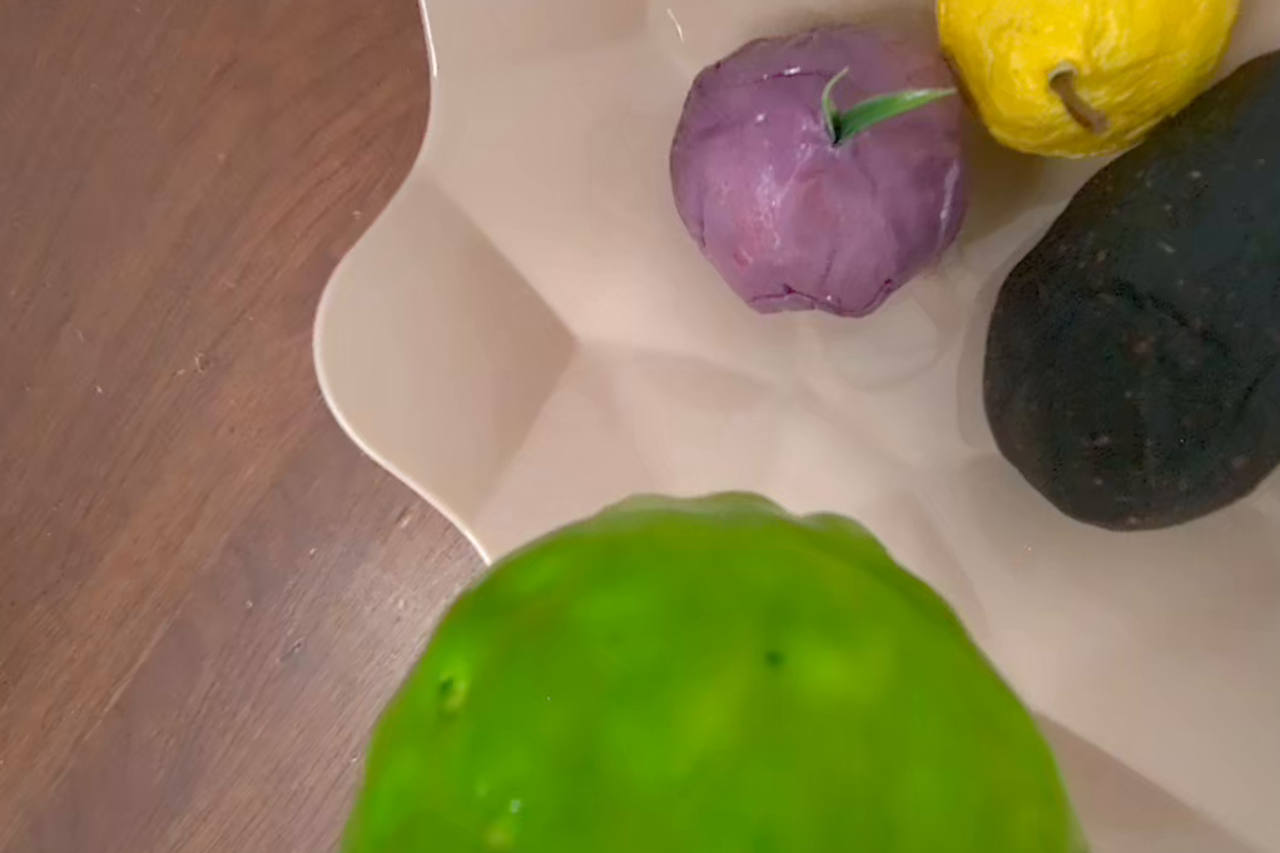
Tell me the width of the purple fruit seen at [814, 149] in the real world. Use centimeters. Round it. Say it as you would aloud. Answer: Six centimetres
